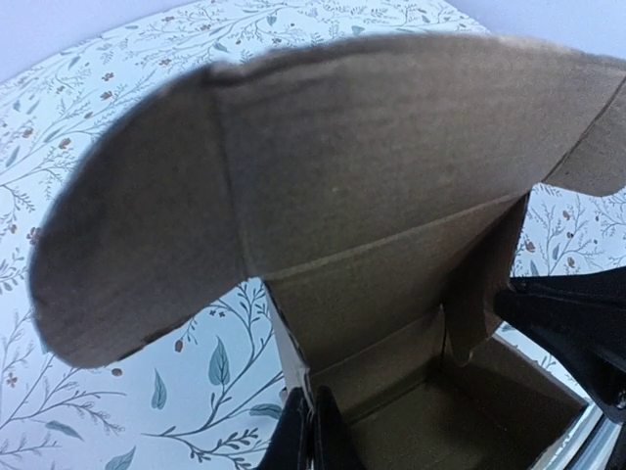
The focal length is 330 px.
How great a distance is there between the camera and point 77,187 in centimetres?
3.4

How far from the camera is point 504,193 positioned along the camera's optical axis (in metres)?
0.093

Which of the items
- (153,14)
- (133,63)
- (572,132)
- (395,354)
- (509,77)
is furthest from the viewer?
(153,14)

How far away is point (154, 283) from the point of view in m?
0.051

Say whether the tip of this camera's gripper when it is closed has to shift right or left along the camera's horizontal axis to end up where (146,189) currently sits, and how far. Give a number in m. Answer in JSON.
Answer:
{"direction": "left", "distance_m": 0.022}

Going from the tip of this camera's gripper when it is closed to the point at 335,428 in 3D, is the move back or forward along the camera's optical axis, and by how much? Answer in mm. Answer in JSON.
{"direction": "back", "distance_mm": 24}

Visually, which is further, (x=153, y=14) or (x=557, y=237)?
(x=153, y=14)

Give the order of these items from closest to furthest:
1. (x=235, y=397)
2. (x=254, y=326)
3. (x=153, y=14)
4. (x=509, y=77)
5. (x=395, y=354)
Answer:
(x=509, y=77) < (x=395, y=354) < (x=235, y=397) < (x=254, y=326) < (x=153, y=14)

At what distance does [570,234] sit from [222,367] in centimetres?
34.5

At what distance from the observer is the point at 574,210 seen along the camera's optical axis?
0.289 m

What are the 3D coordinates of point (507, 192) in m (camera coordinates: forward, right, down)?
(0.093, 0.063, -0.012)

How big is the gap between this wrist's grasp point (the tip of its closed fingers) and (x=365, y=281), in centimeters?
4.1

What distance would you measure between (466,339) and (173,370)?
6.94 inches

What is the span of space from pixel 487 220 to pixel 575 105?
0.167 ft

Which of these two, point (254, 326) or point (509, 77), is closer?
point (509, 77)

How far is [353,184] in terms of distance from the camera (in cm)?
6.0

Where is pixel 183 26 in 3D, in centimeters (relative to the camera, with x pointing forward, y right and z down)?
(38.0, -17.5, -28.1)

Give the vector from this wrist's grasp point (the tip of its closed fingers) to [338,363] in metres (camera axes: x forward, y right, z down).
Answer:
(0.057, 0.013, 0.011)

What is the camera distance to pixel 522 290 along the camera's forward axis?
95mm

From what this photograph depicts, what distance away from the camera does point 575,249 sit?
26.5 centimetres

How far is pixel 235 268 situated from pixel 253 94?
0.037 meters

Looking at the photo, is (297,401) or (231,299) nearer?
(297,401)

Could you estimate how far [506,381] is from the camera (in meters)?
0.143

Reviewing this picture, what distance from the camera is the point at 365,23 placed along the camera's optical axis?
41.4 cm

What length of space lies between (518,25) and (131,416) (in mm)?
771

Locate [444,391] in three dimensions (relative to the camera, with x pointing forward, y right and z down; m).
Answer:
(0.187, 0.087, 0.104)

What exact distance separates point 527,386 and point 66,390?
11.29 inches
